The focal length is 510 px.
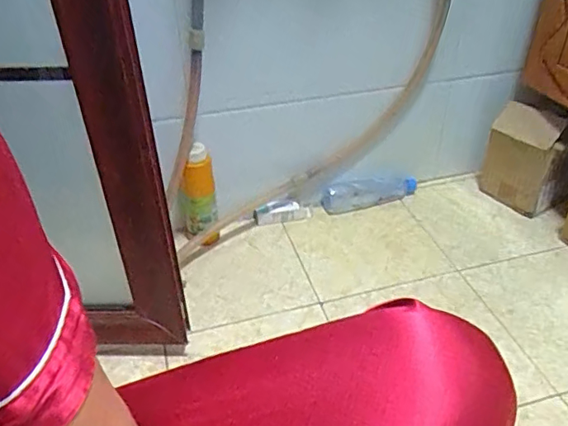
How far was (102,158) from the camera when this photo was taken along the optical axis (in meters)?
0.651

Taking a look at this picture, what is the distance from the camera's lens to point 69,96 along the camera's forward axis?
60.8 centimetres

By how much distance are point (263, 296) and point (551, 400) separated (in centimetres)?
54.0

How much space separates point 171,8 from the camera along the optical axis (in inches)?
33.95

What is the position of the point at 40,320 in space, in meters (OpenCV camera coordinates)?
(-0.106, 0.047, 0.225)

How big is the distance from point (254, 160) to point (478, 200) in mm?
553

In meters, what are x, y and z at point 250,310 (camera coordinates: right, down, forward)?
(-0.067, 0.195, 1.033)

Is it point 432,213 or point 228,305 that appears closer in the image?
point 228,305

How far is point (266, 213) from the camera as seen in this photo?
1.231 metres

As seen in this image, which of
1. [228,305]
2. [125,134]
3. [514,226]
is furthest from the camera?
[514,226]

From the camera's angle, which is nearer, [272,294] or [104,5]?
[104,5]

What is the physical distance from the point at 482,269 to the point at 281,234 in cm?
44.7

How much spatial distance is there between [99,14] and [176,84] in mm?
390

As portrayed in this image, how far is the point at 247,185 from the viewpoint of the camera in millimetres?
1265

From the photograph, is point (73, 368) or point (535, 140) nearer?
point (73, 368)

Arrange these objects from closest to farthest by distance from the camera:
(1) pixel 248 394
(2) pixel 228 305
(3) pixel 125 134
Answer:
(1) pixel 248 394 → (3) pixel 125 134 → (2) pixel 228 305

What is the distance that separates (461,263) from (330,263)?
0.281 meters

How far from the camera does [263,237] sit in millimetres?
1187

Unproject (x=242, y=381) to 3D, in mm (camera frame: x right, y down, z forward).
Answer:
(-28, 113, 346)

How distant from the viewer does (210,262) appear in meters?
1.116

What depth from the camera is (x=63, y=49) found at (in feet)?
1.858

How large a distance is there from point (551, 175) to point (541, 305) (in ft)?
0.958

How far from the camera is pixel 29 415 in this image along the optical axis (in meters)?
0.222
